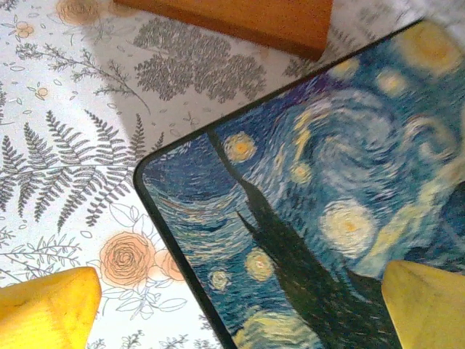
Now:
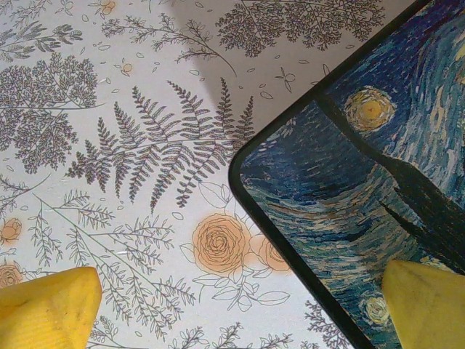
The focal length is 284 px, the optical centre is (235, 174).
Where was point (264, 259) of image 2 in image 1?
[166, 271]
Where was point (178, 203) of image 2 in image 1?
[87, 223]
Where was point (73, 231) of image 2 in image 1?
out of view
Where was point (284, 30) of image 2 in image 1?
[192, 83]
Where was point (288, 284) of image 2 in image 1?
[186, 292]
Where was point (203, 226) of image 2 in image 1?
[111, 243]
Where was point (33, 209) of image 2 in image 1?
out of view
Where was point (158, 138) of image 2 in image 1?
[70, 161]
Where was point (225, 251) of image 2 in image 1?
[131, 266]
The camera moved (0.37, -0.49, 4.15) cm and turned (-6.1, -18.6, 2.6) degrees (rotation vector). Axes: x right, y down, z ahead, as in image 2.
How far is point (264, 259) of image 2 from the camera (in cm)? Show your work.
Same point in image 1: (166, 271)
Lens distortion: small
Corrected for the turn = (166, 271) rotated by (6.1, 18.6, -2.6) degrees = (264, 237)
Disparity in y = 237 - 259 = -22 px
Pixels from centre = 237 - 174 = 63 px
Depth = (focal length * move down - pixels from centre * move ahead) / disparity = (284 * (-0.49) - 63 * 4.15) / (-22) = (-139.16 - 261.45) / (-22) = -400.61 / (-22) = 18.2 cm
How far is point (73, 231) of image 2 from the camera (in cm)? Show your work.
Same point in image 1: out of view, so can't triangulate
Depth ≈ 21.6 cm
